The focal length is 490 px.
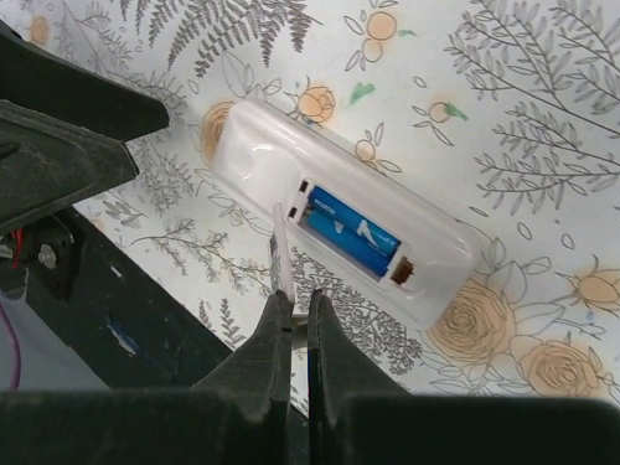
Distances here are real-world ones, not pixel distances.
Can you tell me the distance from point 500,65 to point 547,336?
0.349ft

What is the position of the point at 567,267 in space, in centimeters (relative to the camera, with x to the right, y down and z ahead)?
(9.7, 1.3, 18.3)

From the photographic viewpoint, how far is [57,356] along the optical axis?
41.6 cm

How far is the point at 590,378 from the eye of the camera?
18.7cm

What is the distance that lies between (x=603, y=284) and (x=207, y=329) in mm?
216

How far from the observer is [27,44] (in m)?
0.233

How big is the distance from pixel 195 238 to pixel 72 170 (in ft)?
0.430

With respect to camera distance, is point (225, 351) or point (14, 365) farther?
point (14, 365)

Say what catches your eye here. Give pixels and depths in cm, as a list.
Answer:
- thin white back cover (285,248): 16.2 cm

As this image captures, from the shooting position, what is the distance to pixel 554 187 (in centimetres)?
17.9

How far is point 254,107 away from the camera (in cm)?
22.4

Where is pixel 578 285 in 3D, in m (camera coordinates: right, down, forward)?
(0.101, 0.020, 0.182)

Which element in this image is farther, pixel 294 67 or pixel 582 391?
pixel 294 67

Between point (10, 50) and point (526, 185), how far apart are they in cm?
23.5

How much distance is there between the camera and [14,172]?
0.155 metres

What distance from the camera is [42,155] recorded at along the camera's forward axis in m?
0.156

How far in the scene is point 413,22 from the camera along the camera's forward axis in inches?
7.59

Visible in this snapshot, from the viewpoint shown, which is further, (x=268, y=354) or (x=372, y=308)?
(x=372, y=308)
